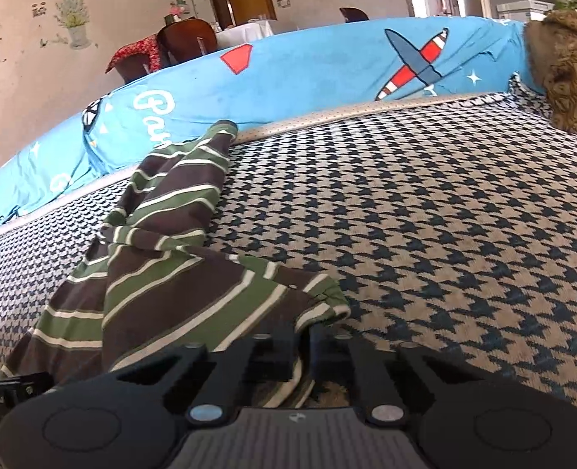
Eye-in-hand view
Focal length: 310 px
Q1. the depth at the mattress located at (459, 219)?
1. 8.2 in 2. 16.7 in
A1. 1

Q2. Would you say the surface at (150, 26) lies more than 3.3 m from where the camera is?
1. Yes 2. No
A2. 2

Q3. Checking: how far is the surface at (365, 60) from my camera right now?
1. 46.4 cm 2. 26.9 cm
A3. 1

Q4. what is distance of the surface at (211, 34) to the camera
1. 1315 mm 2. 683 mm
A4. 1

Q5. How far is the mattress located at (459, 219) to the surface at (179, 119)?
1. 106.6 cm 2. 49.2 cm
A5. 2

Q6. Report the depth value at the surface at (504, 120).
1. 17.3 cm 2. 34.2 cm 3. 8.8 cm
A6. 2

